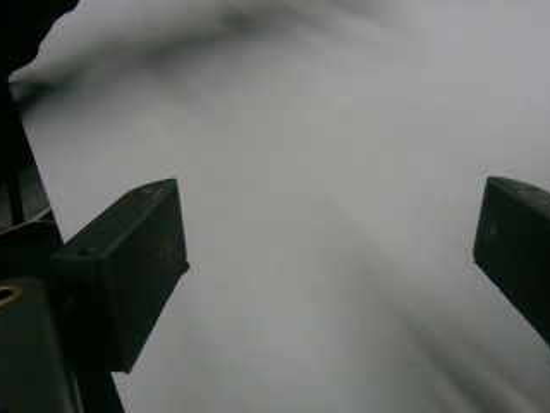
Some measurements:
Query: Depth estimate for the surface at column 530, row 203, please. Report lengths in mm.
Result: 78mm
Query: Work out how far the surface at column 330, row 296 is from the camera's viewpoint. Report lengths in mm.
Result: 159mm
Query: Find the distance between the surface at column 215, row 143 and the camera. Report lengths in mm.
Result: 242mm
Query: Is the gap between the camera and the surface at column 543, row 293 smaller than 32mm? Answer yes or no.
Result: no
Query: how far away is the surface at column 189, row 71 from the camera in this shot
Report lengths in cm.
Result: 30.3cm
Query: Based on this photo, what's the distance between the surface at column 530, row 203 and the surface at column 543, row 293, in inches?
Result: 0.8in
